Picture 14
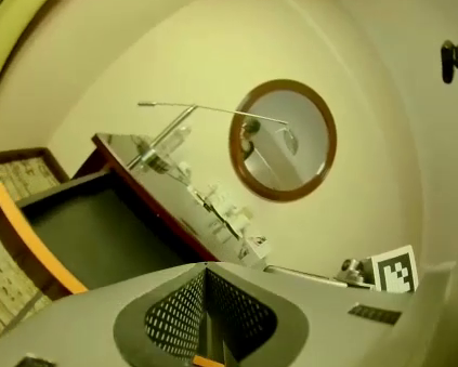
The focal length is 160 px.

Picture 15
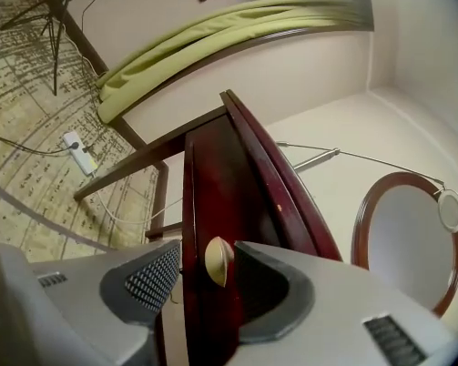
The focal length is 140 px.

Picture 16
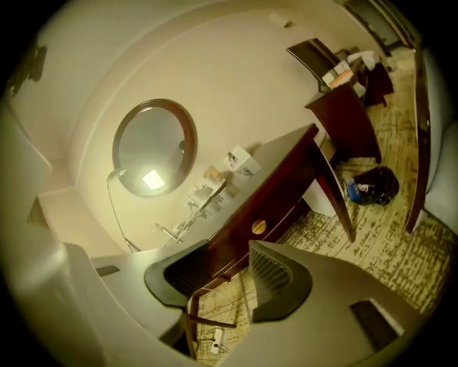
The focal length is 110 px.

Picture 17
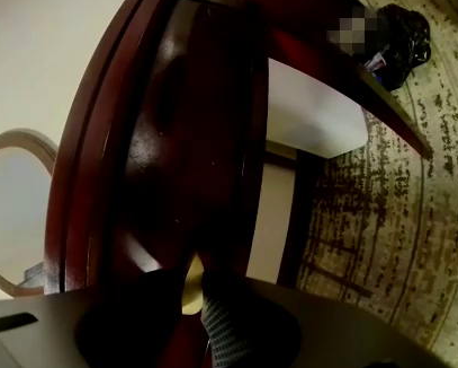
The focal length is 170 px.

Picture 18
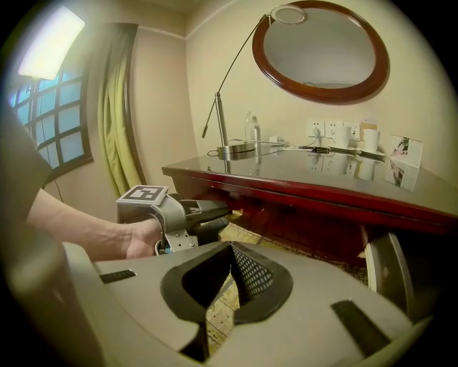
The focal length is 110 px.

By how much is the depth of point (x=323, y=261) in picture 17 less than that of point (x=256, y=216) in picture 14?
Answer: 41.3 centimetres
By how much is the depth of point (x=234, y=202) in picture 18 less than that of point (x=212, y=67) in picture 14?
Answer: 66.9 centimetres
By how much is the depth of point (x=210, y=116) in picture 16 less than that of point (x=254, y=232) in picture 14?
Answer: 38.6 centimetres
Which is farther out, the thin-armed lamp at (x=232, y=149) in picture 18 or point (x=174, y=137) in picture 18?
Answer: point (x=174, y=137) in picture 18
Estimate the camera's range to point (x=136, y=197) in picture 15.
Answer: 78.6 centimetres
